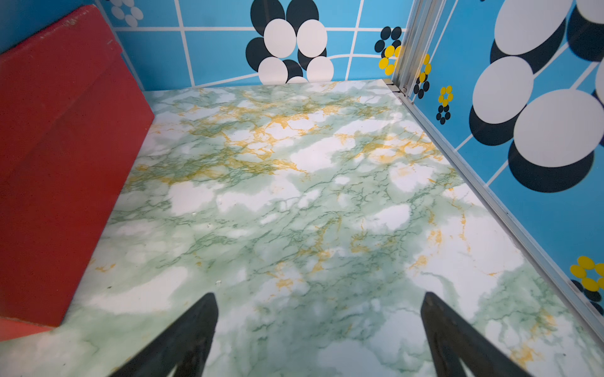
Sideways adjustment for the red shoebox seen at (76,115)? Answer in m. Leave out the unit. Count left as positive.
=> +0.192
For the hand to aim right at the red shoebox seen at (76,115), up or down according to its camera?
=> up
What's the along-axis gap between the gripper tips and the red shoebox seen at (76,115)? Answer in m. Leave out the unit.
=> 0.110
